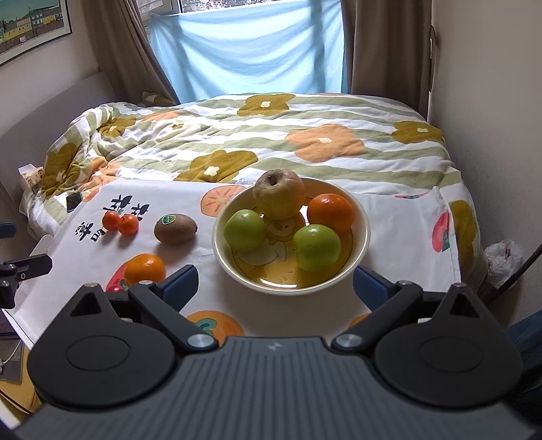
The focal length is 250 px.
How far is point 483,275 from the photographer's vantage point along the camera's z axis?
0.520 metres

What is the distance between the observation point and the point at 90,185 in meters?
0.898

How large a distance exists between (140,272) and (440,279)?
0.361m

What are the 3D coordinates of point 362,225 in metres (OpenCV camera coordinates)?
(0.113, 0.021, 0.307)

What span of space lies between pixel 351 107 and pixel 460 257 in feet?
2.749

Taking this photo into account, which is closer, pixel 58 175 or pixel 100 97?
pixel 58 175

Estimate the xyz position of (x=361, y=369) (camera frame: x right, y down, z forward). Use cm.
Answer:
(2.0, 3.6, 4.6)

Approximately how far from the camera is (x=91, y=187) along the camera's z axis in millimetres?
892

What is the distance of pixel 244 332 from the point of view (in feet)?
0.830

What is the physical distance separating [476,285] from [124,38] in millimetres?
2272

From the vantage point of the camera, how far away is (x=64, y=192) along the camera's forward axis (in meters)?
0.856

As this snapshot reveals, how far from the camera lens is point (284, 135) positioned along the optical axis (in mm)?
941

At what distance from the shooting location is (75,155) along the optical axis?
0.916 meters

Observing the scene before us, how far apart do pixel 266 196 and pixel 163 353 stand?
284 millimetres

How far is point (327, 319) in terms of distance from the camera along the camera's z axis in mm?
254

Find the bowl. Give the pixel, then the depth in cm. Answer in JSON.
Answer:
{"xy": [359, 250], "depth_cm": 28.0}

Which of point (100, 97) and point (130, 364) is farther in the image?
point (100, 97)

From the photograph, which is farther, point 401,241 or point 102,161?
point 102,161
